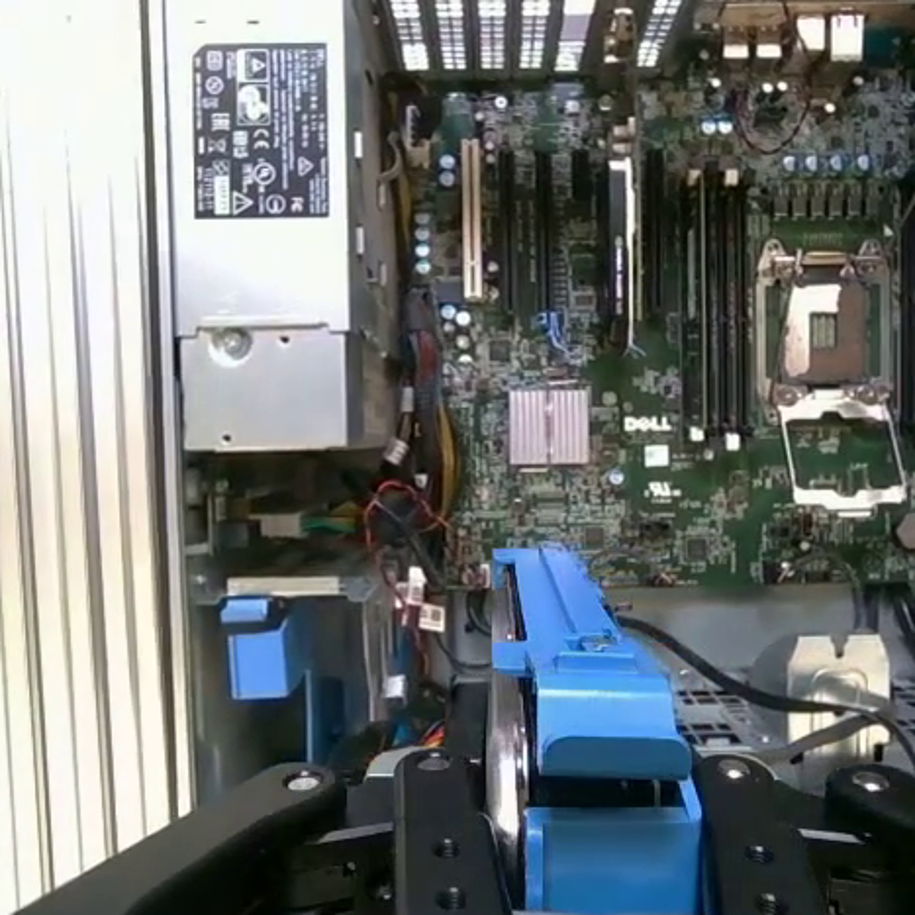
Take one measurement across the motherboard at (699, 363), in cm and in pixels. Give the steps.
Real span ≈ 29.3 cm
Edge pixels: (691, 67), (706, 584)
Apparent span = √((706 − 691)² + (584 − 67)²) = 517 px
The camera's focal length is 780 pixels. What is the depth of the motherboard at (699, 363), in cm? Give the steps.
Depth = focal length × real span ÷ apparent span = 780 × 29.3 ÷ 517 = 44.2 cm
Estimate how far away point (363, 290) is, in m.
0.326
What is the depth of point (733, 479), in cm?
44.1
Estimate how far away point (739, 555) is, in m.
0.445
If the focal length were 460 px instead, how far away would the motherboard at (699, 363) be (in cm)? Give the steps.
Depth = focal length × real span ÷ apparent span = 460 × 29.3 ÷ 517 = 26.1 cm
